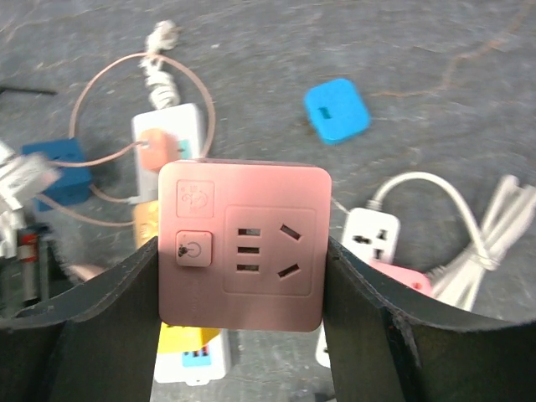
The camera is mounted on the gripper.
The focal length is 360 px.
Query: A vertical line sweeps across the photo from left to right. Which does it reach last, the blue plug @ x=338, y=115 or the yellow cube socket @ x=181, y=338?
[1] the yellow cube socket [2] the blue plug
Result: [2] the blue plug
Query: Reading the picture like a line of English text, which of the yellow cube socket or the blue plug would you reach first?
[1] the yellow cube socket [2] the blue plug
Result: [1] the yellow cube socket
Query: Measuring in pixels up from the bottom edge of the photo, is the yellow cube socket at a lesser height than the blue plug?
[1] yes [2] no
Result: [1] yes
